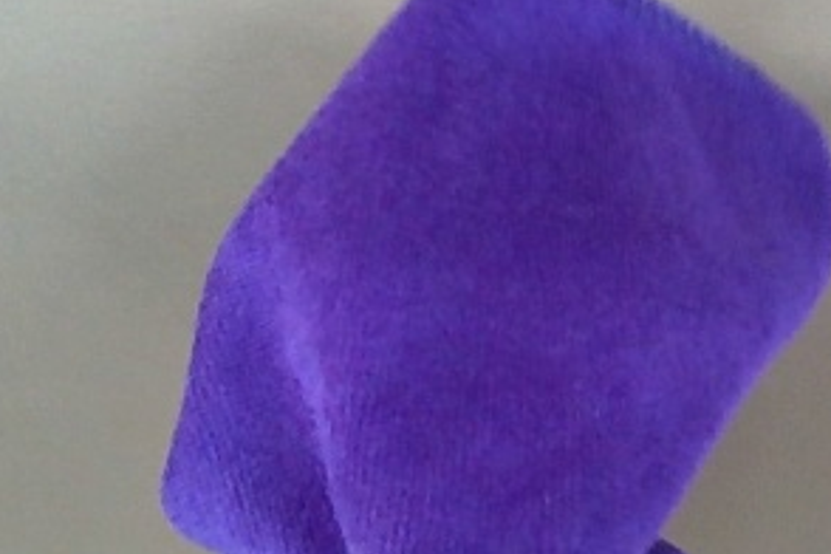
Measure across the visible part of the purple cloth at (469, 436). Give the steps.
Real span ≈ 7.0 cm
Edges: (196, 336), (671, 510)
Span in the image = sqrt((671 - 196)^2 + (510 - 336)^2) = 506 px
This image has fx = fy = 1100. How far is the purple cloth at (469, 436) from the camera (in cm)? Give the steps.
Distance = focal length * real span / span in the image = 1100 * 7.0 / 506 = 15.2 cm
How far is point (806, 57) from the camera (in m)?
0.28
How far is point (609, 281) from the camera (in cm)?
14.7
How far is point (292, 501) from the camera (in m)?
0.15
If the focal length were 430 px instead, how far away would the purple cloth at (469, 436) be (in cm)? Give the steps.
Distance = focal length * real span / span in the image = 430 * 7.0 / 506 = 5.9 cm
